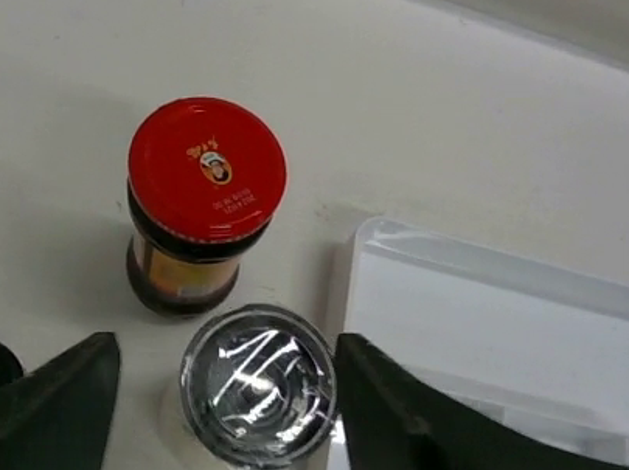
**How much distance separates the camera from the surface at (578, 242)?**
The distance between the lens and the surface at (578, 242) is 47 centimeters.

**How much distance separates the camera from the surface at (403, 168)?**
The distance between the lens and the surface at (403, 168) is 45 centimeters.

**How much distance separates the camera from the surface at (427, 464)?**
The distance between the lens and the surface at (427, 464) is 8 centimeters.

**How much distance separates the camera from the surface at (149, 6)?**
The distance between the lens and the surface at (149, 6) is 44 centimeters.

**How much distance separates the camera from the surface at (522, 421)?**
The distance between the lens and the surface at (522, 421) is 38 centimeters.

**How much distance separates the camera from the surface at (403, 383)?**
The distance between the lens and the surface at (403, 383) is 11 centimeters.

